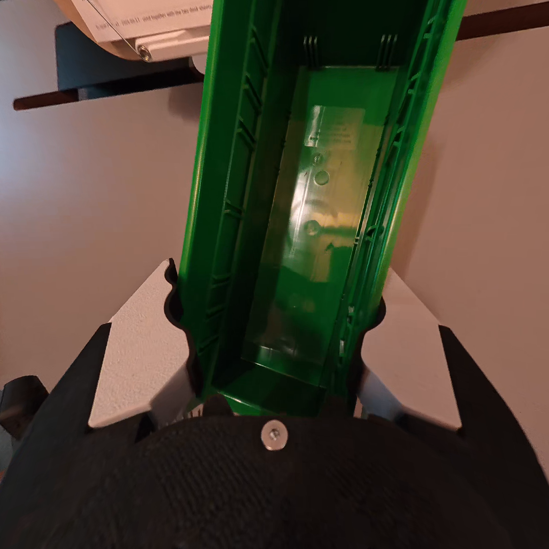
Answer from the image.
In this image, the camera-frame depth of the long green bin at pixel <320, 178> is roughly 18.0 centimeters.
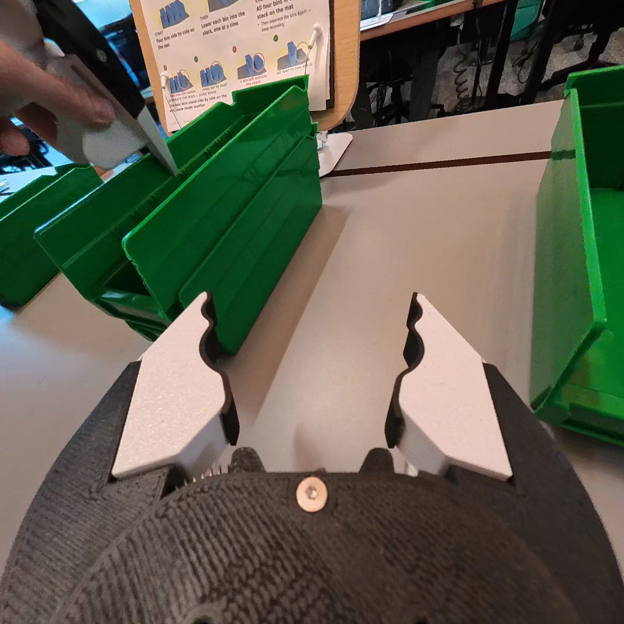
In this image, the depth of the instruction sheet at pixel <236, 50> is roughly 35.0 centimeters.
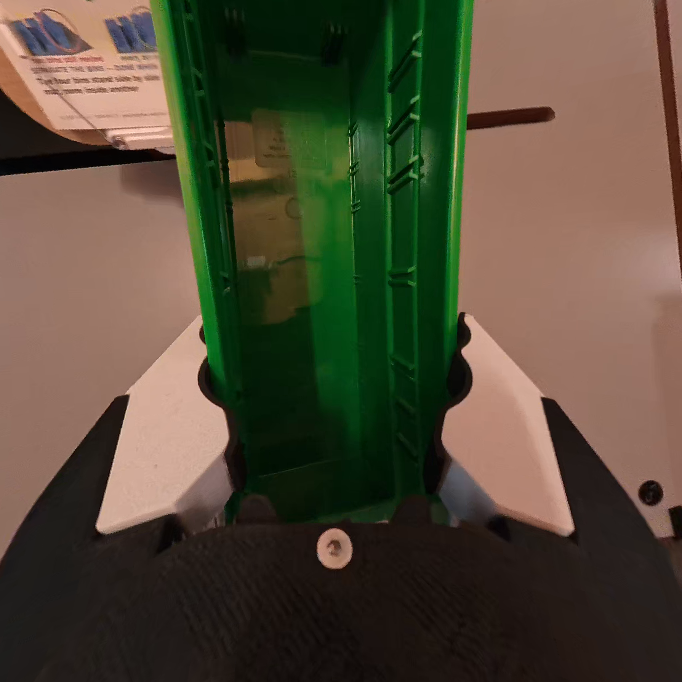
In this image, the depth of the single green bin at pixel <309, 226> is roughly 18.6 centimeters.
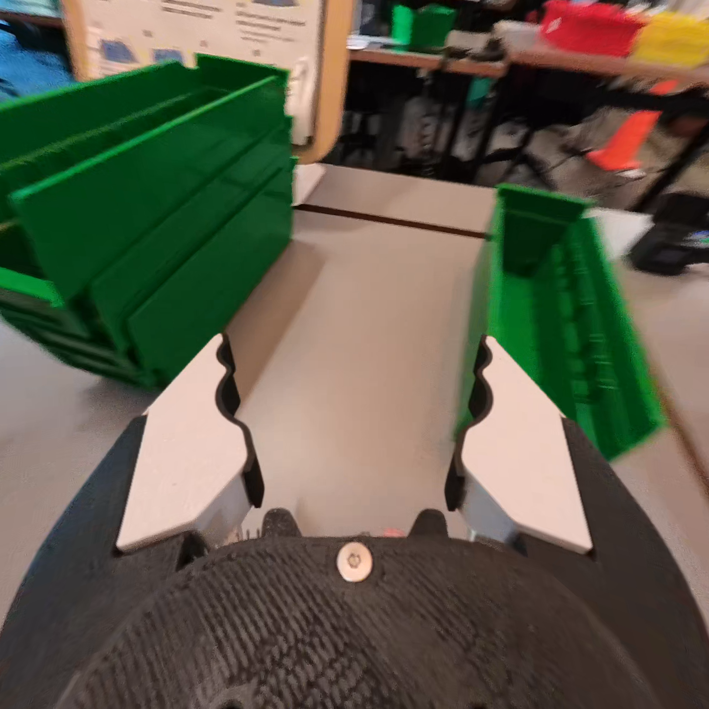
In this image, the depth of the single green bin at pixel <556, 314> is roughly 31.5 centimeters.
